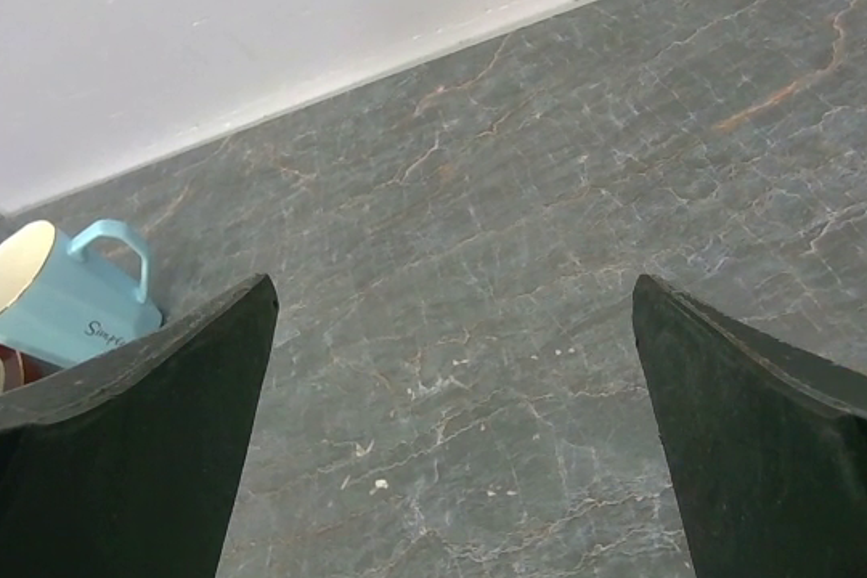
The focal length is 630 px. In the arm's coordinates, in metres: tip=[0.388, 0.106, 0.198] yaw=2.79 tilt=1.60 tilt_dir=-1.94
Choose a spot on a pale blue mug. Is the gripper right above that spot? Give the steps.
Pale blue mug: at (42, 297)
Spot straight below the gripper: (641, 507)
Error right in the image ≈ -0.338 m
Error up in the image ≈ 0.147 m
Image right, in the arm's axes = (cos(yaw), sin(yaw)) = (cos(2.79), sin(2.79)) = (-0.939, 0.344)
Image up, in the arm's axes = (-sin(yaw), cos(yaw)) = (-0.344, -0.939)
Move = error right × image right + error up × image up = -0.338 × (-0.939, 0.344) + 0.147 × (-0.344, -0.939) = (0.267, -0.254) m
Goal = tip + move = (0.388, 0.106) + (0.267, -0.254) = (0.655, -0.148) m
Length of the move = √(0.267² + (-0.254)²) = 0.369 m
Lined up (within 0.02 m)? 0.369 ≥ 0.02, so no
